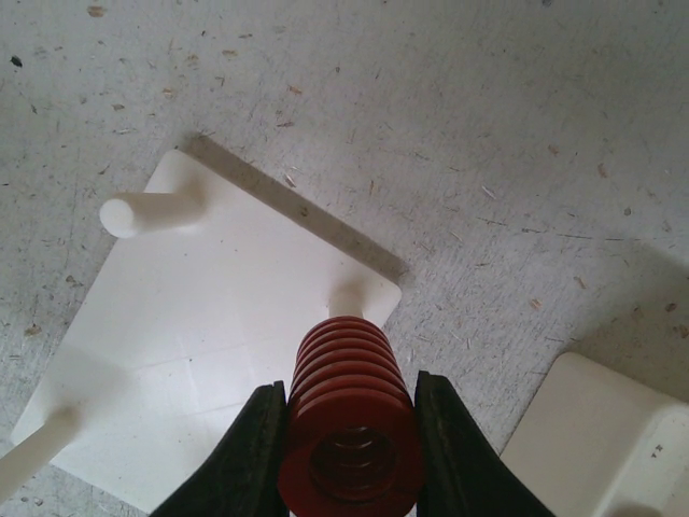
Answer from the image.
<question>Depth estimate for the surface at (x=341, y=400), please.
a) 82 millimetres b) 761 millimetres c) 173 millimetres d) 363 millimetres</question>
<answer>a) 82 millimetres</answer>
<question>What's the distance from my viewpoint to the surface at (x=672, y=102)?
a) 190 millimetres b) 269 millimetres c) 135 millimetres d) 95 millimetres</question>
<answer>a) 190 millimetres</answer>
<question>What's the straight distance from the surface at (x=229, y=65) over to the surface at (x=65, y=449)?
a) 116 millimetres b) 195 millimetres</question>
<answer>b) 195 millimetres</answer>
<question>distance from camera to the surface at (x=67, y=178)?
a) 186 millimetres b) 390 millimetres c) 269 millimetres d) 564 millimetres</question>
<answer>a) 186 millimetres</answer>
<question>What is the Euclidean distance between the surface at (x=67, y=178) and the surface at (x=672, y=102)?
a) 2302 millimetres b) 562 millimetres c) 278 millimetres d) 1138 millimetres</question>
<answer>c) 278 millimetres</answer>
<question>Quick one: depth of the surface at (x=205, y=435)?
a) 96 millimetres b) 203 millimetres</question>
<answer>b) 203 millimetres</answer>
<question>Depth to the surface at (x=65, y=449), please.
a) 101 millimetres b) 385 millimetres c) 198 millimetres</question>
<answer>c) 198 millimetres</answer>
